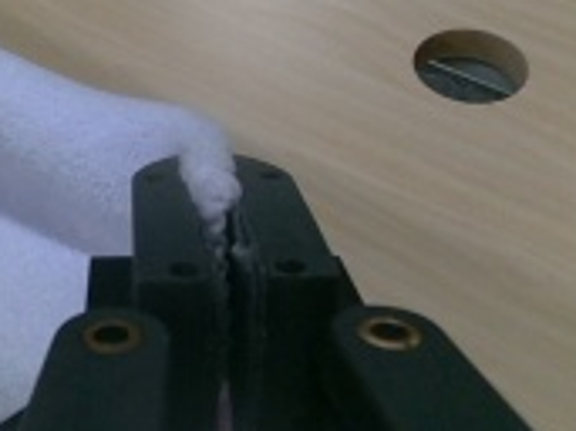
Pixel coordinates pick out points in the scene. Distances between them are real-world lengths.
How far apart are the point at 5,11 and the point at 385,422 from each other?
0.38 meters

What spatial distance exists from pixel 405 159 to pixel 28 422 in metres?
0.28

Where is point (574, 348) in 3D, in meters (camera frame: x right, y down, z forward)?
(0.094, 0.044, 0.273)

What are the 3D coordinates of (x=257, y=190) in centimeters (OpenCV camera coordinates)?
(-0.4, -0.3, 9.9)

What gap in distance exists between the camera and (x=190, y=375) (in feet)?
0.26

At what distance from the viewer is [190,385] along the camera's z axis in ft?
0.26

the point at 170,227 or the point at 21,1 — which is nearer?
the point at 170,227

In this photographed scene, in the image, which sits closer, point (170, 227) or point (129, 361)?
point (129, 361)

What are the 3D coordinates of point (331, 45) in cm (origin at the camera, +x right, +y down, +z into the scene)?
(2.0, -8.3, 36.3)

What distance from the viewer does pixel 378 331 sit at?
76 millimetres

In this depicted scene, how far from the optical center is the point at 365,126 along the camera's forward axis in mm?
332

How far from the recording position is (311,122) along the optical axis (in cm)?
33.4

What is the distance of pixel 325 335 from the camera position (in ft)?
0.24

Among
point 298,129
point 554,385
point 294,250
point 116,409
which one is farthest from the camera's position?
point 298,129

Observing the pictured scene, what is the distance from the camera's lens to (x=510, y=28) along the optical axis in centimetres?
36.8

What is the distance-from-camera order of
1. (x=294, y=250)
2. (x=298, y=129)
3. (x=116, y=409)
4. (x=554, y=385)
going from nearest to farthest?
1. (x=116, y=409)
2. (x=294, y=250)
3. (x=554, y=385)
4. (x=298, y=129)

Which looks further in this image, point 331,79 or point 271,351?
point 331,79

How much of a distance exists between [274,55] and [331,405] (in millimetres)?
298

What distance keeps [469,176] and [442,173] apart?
0.01 m

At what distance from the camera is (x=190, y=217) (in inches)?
3.55

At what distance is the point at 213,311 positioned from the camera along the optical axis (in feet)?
0.26
